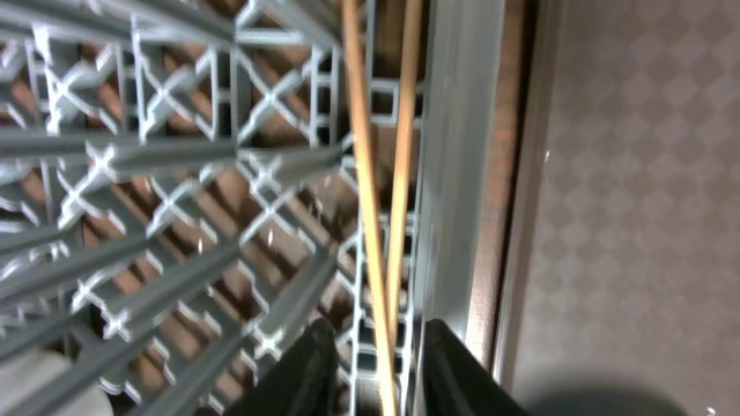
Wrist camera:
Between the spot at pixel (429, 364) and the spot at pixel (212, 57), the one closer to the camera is the spot at pixel (429, 364).
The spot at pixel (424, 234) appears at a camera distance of 17.8 centimetres.
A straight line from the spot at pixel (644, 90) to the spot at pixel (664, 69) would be 1.1 centimetres long.
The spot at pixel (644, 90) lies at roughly 17.0 centimetres from the camera.
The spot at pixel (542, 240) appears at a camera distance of 18.9 centimetres.
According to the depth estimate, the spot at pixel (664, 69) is 16.7 centimetres from the camera.
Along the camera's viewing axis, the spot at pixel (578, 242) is 18.7 centimetres out.
